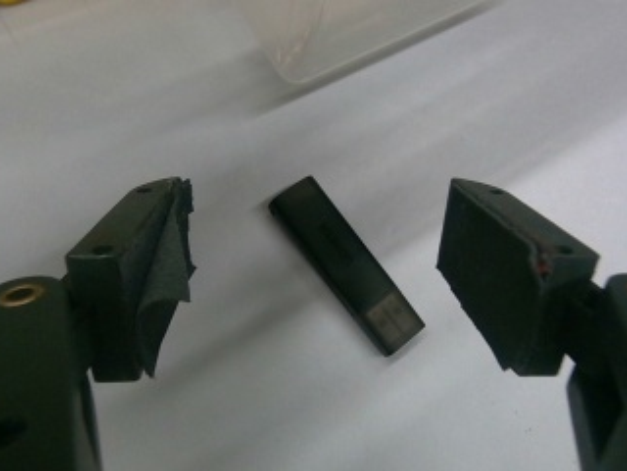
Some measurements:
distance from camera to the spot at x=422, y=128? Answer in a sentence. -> Its depth is about 6.4 inches.
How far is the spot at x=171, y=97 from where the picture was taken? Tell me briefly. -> Around 5.9 inches.
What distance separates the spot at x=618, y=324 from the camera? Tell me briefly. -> Looks like 2.6 inches.
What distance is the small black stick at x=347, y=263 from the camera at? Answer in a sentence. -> It's 5.3 inches away.
